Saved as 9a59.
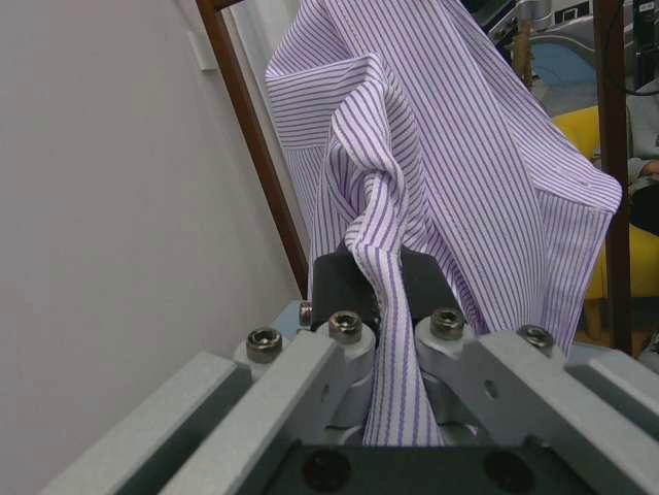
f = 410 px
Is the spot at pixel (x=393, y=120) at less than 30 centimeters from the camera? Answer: yes
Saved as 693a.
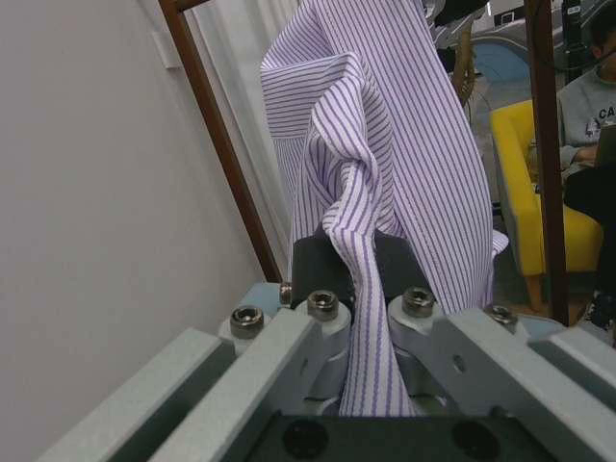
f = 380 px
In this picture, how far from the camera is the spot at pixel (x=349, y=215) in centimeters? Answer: 15.5 centimeters
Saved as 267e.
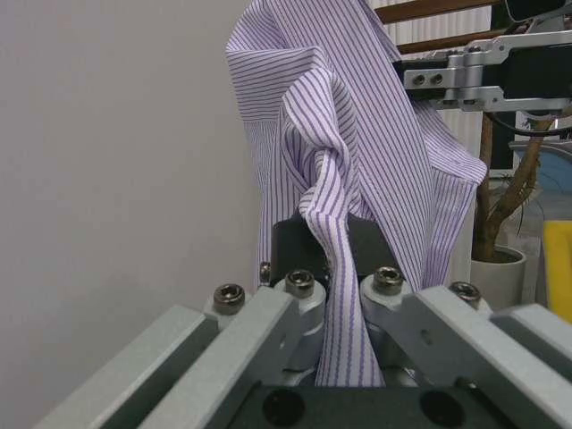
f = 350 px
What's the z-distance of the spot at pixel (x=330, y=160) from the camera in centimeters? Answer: 16.0 centimeters
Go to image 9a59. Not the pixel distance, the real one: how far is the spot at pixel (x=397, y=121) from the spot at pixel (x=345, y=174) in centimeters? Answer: 3.8 centimeters
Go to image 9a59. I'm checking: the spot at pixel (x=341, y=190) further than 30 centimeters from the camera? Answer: no
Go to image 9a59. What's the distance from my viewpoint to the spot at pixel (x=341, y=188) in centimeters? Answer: 18.9 centimeters
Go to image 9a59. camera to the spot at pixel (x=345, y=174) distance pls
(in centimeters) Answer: 18.2 centimeters
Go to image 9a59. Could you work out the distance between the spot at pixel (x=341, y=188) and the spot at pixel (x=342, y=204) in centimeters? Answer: 0.9 centimeters
